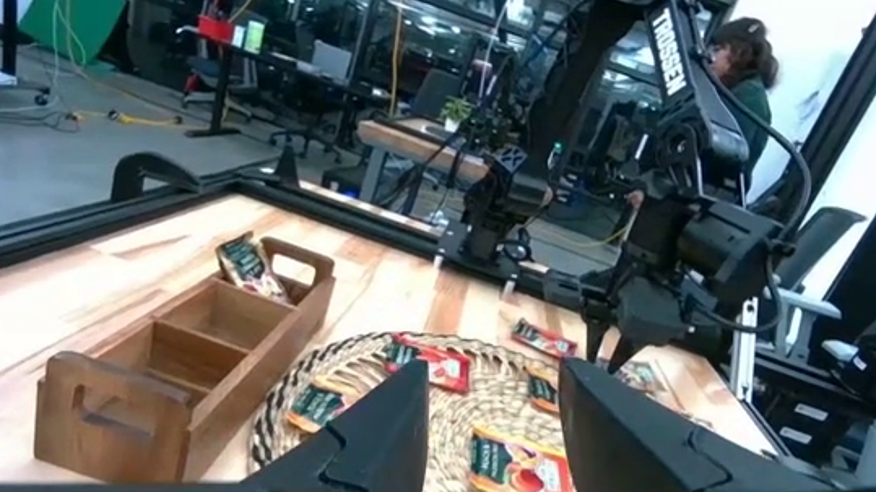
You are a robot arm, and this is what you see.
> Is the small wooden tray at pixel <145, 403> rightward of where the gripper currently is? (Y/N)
N.
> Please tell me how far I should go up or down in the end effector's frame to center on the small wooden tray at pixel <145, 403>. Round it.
Down: 8 cm.
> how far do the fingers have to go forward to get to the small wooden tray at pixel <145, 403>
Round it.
12 cm.
